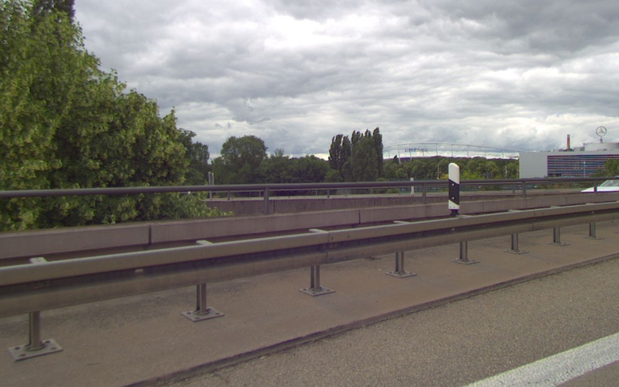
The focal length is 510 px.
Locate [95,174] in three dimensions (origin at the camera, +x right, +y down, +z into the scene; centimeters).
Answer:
(-332, -29, 783)

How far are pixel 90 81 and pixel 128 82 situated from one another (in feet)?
3.69

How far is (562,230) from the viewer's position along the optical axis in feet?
28.7

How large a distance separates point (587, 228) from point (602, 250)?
2.60 metres

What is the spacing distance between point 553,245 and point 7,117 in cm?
819

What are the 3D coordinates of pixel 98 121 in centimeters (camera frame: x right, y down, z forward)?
(-353, -116, 834)

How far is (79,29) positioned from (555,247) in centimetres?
866

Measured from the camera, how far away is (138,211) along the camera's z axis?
8.50 meters

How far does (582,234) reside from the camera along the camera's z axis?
9.47 m

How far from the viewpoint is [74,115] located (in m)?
8.08

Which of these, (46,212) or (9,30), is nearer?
(46,212)

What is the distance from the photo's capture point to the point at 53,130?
751 centimetres

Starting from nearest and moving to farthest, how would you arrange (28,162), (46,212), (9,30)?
(28,162) → (46,212) → (9,30)

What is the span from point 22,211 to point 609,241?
358 inches

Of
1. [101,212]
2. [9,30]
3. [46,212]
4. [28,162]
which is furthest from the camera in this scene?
[9,30]

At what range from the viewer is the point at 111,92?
9199 mm

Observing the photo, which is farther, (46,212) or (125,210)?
(125,210)

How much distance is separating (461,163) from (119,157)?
5485 mm

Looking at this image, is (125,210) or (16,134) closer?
(16,134)

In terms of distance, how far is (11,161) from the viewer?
643 cm

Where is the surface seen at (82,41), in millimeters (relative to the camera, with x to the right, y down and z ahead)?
(-4021, -2578, 8751)

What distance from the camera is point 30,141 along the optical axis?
20.8 ft

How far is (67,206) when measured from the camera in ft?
23.2
